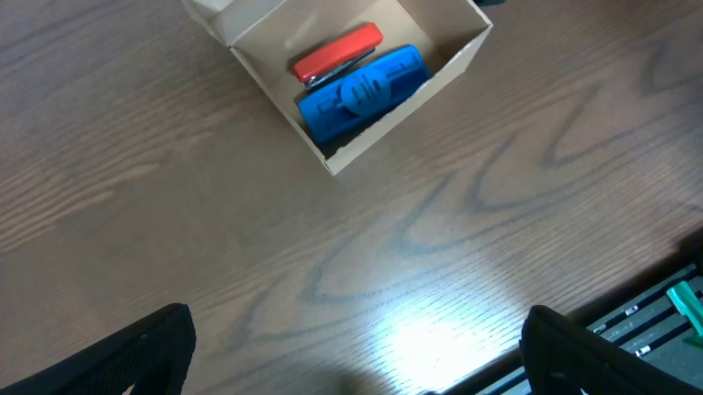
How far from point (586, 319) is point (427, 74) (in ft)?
1.039

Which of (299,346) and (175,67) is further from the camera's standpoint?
(175,67)

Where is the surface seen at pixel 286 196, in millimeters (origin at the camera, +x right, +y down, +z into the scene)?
(-76, -2, 403)

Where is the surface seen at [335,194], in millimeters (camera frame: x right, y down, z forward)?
(-20, -4, 401)

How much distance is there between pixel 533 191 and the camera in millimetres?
393

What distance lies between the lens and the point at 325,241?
0.398 m

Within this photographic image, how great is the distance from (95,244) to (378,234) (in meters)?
0.326

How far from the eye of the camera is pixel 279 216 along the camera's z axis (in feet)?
1.317

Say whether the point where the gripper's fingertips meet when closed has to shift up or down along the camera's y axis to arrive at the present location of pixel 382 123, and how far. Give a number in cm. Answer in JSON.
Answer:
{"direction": "up", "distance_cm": 10.1}

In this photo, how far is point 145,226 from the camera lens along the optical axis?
40.6 cm

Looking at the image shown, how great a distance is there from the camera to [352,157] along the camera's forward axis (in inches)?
14.67

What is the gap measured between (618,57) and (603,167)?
12.7 cm

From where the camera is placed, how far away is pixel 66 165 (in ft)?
1.358

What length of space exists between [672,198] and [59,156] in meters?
0.698

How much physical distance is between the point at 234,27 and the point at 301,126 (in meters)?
0.125

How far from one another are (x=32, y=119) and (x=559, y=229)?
0.622 meters

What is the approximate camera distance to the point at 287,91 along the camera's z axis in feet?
1.346

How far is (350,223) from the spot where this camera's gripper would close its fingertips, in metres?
0.303

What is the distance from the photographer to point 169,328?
8.5 centimetres

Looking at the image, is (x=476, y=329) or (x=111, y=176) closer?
(x=476, y=329)

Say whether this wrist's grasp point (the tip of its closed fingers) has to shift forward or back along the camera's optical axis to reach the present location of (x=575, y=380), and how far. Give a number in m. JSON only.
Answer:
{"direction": "back", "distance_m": 0.021}

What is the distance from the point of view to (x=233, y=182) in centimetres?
40.6

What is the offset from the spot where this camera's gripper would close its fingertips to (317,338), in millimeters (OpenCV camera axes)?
(-38, 120, 296)

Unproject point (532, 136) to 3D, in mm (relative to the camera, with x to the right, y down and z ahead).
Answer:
(200, -69, 397)

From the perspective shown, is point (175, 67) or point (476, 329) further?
point (175, 67)
